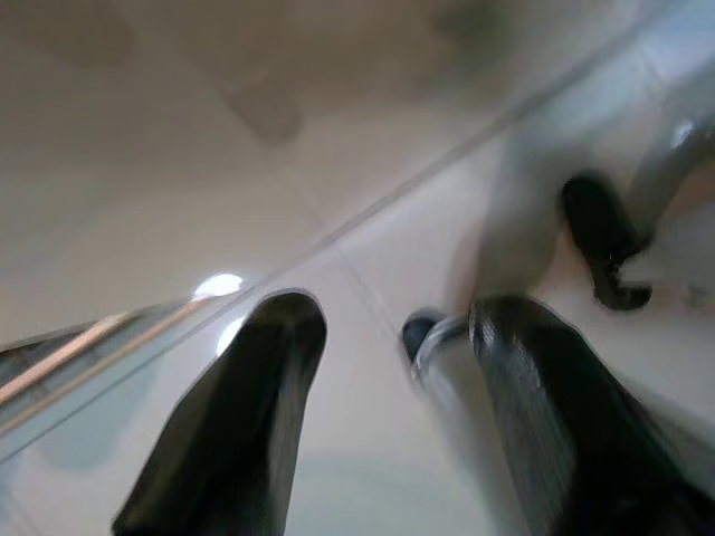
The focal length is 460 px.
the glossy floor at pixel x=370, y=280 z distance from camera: 64.1 centimetres
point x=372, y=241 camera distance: 63.6 centimetres
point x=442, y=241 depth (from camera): 63.3 centimetres
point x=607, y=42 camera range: 58.4 centimetres
